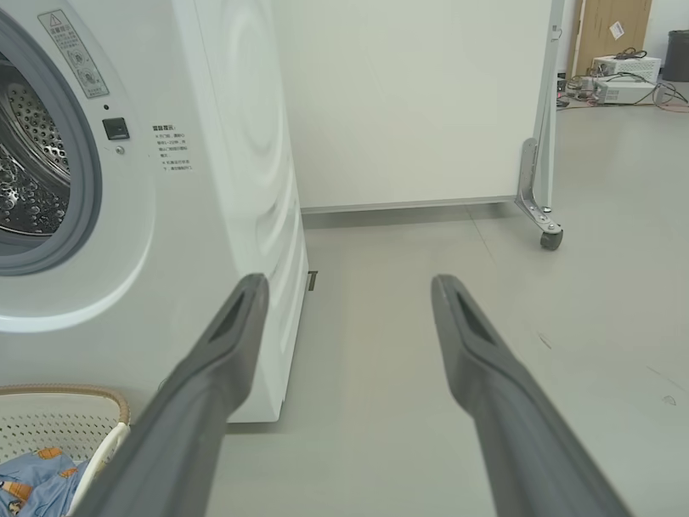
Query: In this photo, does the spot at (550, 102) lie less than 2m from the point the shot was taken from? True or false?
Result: true
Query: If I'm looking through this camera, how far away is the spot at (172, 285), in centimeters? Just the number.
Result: 48
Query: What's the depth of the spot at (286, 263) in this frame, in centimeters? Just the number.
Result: 74
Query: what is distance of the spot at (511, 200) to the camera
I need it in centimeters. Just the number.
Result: 117
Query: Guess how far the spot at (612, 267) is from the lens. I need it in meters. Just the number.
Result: 0.97
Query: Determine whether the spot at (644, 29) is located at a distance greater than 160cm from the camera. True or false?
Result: true
